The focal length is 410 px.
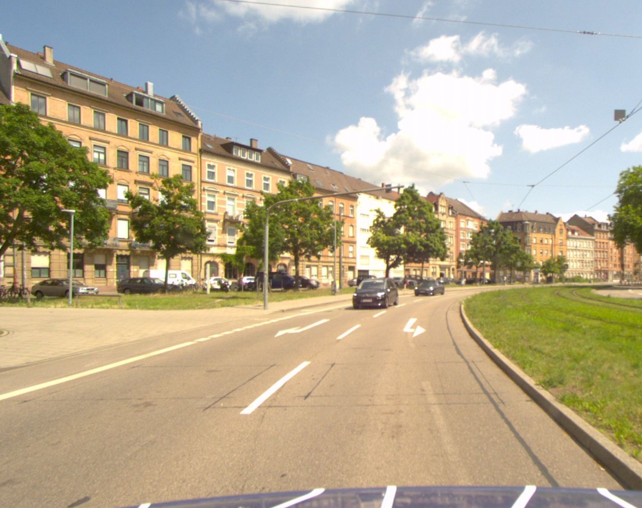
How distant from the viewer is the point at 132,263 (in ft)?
150

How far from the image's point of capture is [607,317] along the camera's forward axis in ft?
41.7

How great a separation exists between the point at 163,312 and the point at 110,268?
27.6 metres

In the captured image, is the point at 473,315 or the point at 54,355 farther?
the point at 473,315

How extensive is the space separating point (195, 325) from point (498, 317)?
10780 mm

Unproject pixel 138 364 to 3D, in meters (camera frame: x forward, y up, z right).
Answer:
(9.30, -2.33, -3.68)

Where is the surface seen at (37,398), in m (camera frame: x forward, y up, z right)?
(6.93, -2.20, -4.15)

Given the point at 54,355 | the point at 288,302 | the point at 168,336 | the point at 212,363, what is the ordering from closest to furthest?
the point at 212,363, the point at 54,355, the point at 168,336, the point at 288,302

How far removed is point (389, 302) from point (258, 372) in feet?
46.6

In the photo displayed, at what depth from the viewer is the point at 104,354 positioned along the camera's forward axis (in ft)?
35.6

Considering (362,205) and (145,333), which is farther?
(362,205)

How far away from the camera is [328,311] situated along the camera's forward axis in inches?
844

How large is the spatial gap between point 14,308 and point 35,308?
4.01 ft

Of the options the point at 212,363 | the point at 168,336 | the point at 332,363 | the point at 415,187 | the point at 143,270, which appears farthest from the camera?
the point at 415,187

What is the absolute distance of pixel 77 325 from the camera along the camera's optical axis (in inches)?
622

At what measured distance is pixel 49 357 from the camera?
33.5ft

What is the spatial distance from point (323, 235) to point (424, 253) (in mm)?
17404

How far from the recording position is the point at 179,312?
19.9m

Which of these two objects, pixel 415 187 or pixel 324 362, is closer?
pixel 324 362

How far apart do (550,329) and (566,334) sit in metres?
0.64

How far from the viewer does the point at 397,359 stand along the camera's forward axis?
814 cm

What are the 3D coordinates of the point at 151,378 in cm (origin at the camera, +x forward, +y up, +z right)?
(774, -221, -286)

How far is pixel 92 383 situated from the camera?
25.1 ft
